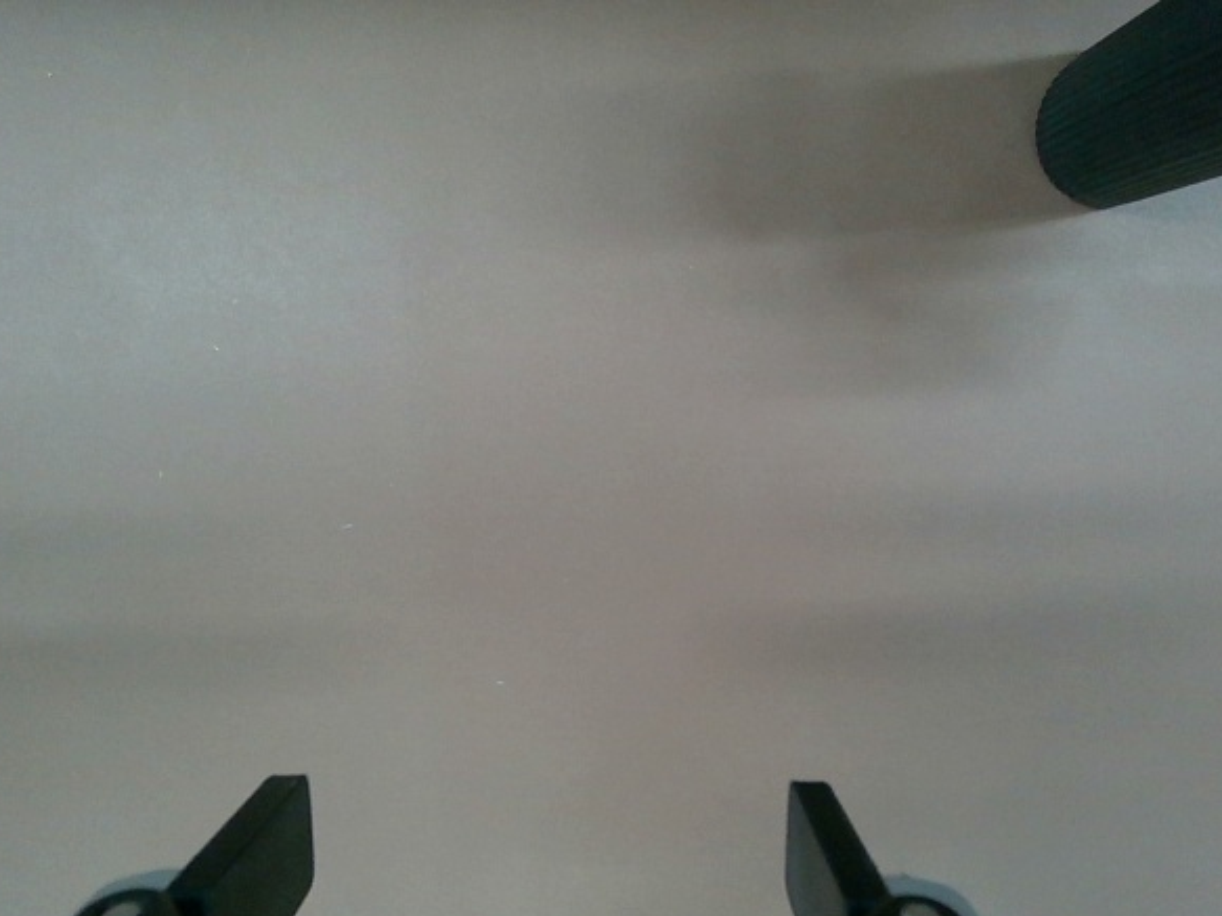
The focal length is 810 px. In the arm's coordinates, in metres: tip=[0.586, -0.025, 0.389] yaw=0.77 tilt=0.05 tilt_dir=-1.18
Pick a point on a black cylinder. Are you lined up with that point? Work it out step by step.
Black cylinder: pixel (1166, 105)
Spot straight below the gripper: (599, 502)
Error right in the picture: about 0.273 m
Error up in the picture: about 0.209 m
Picture right, in the arm's axes = (cos(yaw), sin(yaw)) = (cos(0.77), sin(0.77)) = (0.718, 0.696)
Picture up, in the arm's axes = (-sin(yaw), cos(yaw)) = (-0.696, 0.718)
Move = error right * picture right + error up * picture up = 0.273 * (0.718, 0.696) + 0.209 * (-0.696, 0.718) = (0.051, 0.340) m
Goal = tip + move = (0.586, -0.025) + (0.051, 0.340) = (0.637, 0.315) m
Length of the move = sqrt(0.051^2 + 0.340^2) = 0.344 m
Lined up (within 0.02 m)? 0.344 >= 0.02, so no
